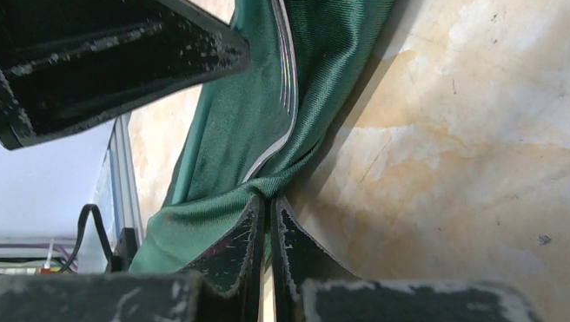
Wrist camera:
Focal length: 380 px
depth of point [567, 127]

8.1 cm.

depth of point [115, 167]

48.3 cm.

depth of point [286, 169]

14.6 cm.

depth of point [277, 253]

9.2 cm.

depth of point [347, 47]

12.3 cm.

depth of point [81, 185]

57.8 cm.

